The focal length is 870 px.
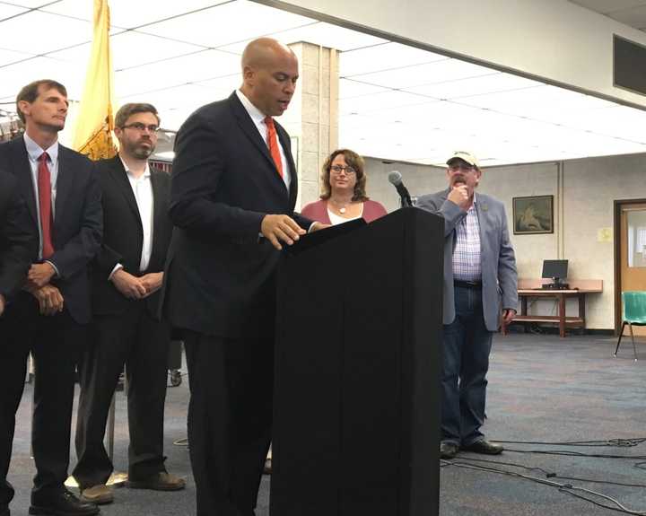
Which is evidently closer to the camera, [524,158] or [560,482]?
[560,482]

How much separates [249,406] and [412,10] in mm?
4776

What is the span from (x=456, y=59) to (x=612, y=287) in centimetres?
809

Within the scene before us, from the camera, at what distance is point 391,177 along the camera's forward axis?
2615 mm

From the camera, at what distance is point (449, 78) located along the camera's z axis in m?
8.23

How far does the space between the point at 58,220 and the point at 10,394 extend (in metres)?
0.63

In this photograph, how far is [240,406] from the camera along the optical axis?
2328 millimetres

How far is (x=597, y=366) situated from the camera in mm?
9172

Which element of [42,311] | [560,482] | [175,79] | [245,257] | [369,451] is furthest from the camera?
[175,79]

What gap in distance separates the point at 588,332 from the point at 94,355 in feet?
40.2

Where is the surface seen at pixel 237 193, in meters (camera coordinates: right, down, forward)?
(-0.23, -0.17, 2.30)

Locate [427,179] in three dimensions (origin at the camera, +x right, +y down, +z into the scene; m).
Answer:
(1.96, -1.48, 16.36)

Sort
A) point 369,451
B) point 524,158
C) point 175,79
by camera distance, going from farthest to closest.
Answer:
point 524,158, point 175,79, point 369,451

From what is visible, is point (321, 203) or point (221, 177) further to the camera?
point (321, 203)

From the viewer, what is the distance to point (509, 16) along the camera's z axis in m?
7.35

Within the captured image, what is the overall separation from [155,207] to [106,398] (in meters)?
0.80

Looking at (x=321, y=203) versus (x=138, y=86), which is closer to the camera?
(x=321, y=203)

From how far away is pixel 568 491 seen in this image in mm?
3631

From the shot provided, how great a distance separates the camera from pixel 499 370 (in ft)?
29.0

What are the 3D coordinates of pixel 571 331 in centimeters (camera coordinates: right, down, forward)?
(414, 122, 1454)

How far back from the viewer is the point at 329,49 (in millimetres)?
7023

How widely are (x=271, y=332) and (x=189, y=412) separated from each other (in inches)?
11.9

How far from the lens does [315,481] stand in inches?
80.7
